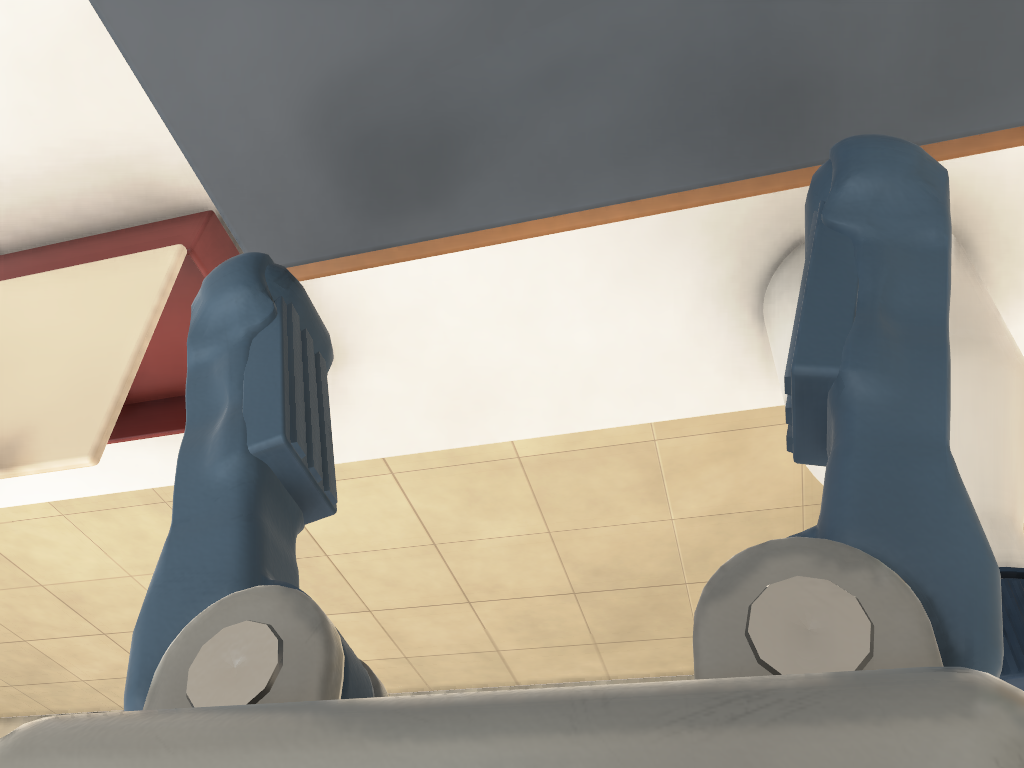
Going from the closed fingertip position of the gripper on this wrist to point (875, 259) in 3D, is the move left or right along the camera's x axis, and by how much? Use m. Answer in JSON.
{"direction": "right", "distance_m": 0.036}

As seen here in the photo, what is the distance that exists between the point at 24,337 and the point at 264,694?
0.918ft

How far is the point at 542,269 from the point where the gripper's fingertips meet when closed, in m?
0.229

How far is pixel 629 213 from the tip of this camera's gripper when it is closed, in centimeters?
2.9

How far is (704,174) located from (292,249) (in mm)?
73

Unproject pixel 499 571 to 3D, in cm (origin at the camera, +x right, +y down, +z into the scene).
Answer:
(-3.3, 49.6, 214.8)

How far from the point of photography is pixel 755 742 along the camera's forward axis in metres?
0.044

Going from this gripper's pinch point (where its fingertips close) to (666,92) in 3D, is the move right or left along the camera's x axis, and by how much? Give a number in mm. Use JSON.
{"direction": "right", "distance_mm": 18}

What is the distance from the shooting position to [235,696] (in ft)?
0.234

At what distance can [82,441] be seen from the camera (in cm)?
25.4

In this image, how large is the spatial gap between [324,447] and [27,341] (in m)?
0.241

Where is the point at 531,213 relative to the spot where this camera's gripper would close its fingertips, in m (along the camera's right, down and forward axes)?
(-0.002, -0.010, 0.017)

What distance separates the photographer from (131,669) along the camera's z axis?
0.261 ft

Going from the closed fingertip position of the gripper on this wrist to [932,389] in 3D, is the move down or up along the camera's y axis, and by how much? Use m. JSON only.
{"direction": "down", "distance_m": 0.020}

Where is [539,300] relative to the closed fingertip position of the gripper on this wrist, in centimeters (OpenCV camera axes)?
(0.7, -1.8, 23.9)

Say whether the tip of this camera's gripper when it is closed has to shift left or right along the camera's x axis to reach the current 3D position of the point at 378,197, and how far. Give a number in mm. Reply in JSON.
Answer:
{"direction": "left", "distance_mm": 28}

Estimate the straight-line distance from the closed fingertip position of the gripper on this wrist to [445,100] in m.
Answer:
0.029

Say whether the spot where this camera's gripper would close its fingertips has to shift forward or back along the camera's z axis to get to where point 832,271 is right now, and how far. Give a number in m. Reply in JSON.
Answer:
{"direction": "back", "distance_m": 0.030}

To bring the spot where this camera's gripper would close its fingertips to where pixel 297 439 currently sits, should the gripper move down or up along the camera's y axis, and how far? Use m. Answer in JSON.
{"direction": "down", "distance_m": 0.026}

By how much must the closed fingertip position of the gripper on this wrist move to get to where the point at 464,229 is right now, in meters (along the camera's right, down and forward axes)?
(-0.013, -0.008, 0.020)
